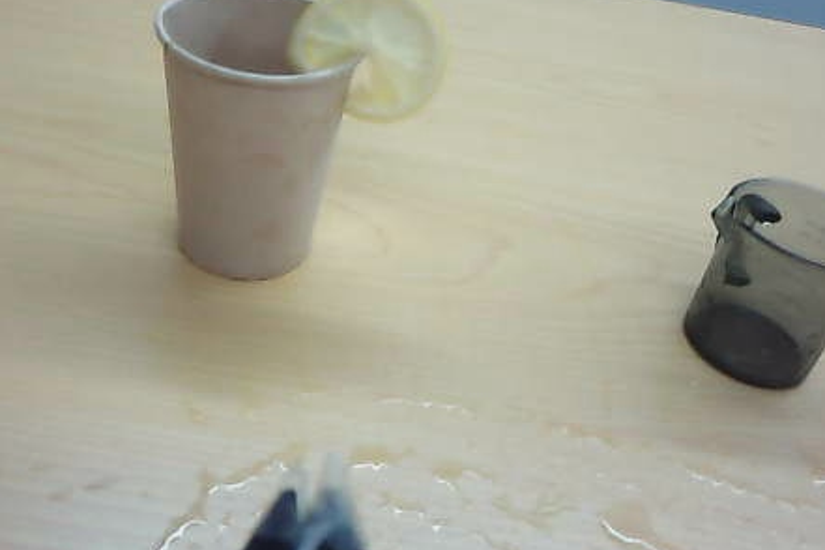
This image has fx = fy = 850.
(1) Would pushing the beige paper cup toward the gripper mean moving it leftward in the camera's view?
Solution: No
(2) Is the claim 'the beige paper cup is not on the left side of the photo' correct?
Solution: No
